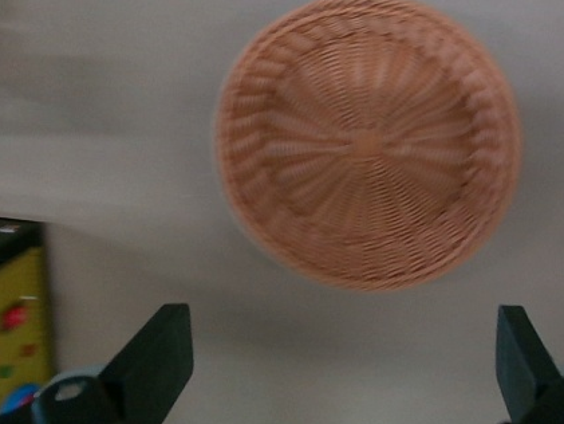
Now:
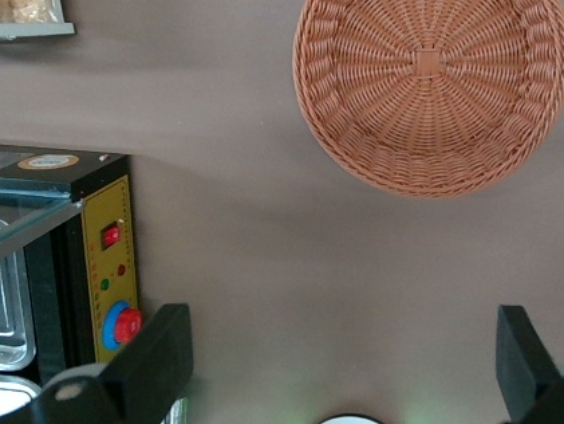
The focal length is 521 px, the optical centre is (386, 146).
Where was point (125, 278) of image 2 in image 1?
[33, 358]
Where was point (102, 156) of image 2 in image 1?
[9, 227]
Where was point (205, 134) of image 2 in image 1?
[126, 205]
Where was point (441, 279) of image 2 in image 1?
[380, 368]
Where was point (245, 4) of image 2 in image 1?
[169, 69]
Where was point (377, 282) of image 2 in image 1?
[310, 367]
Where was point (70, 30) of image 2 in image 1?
out of view
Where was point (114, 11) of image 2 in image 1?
[26, 69]
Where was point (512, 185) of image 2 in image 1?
[457, 274]
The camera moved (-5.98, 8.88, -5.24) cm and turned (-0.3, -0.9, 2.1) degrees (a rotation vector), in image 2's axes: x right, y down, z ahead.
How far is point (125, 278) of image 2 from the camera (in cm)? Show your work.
Same point in image 1: (33, 358)
Lens distortion: small
Without the rotation = (33, 358) rotated by (0.3, 0.9, -2.1) degrees = (53, 365)
Parallax in y = 365 − 278 = 87 px
Pixels from centre = 365 − 146 = 219 px
Depth = (focal length × move down − pixels from centre × move ahead) / parallax = (521 × 8.88 − 219 × (-5.24)) / 87 = (4626.48 − (-1147.56)) / 87 = 5774.04 / 87 = 66.4 cm
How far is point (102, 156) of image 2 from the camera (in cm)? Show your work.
Same point in image 1: (9, 227)
Lens distortion: small
Without the rotation = (9, 227) rotated by (0.3, 0.9, -2.1) degrees = (25, 237)
Parallax in y = 237 − 156 = 81 px
Pixels from centre = 237 − 146 = 91 px
Depth = (focal length × move down − pixels from centre × move ahead) / parallax = (521 × 8.88 − 91 × (-5.24)) / 81 = (4626.48 − (-476.84)) / 81 = 5103.32 / 81 = 63.0 cm
